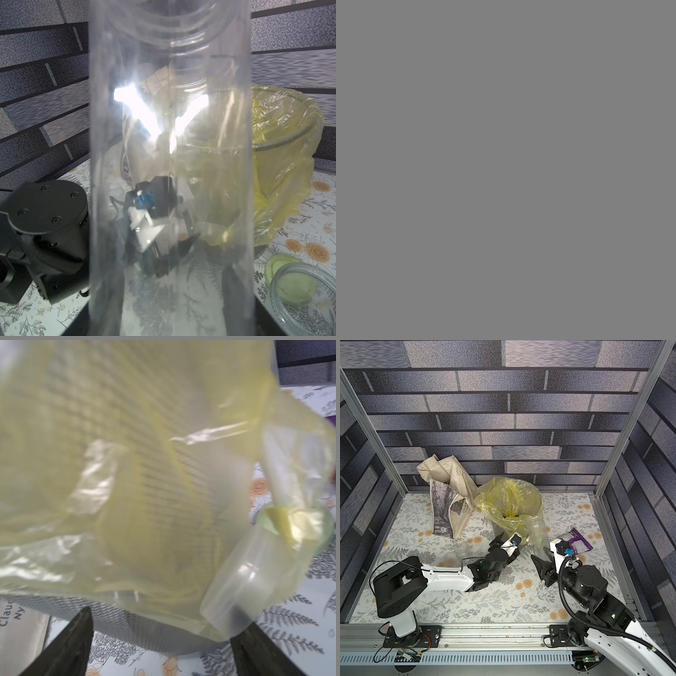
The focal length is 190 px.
The scene depth at the surface at (x=316, y=584) is 20 cm.
Judging by eye, the surface at (x=271, y=618) is 20 cm from the camera.
Along the camera's viewing axis, the surface at (x=77, y=627) is 7 cm out.
Measured from the camera, the surface at (x=284, y=640) is 18 cm away.
The distance between the lens and the surface at (x=23, y=611) is 30 cm.
The distance between the camera and the surface at (x=20, y=611) comes out to 30 cm.
The camera sees the surface at (x=69, y=659) at a depth of 7 cm.
The Euclidean distance from the surface at (x=271, y=618) to the surface at (x=316, y=584) measures 6 cm.
